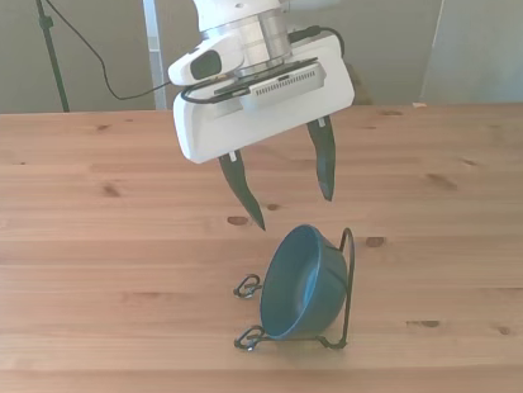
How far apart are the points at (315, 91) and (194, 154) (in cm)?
14.8
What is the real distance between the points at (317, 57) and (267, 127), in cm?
9.2
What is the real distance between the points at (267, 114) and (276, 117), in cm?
1.0
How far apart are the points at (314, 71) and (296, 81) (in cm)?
2.3
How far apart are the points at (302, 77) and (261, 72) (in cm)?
5.4
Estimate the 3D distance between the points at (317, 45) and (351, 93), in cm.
6.6
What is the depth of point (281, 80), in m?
0.525
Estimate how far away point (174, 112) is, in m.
0.517
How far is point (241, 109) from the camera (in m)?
0.514
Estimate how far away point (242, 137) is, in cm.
51.8
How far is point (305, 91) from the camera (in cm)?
53.1
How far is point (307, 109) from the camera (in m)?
0.534
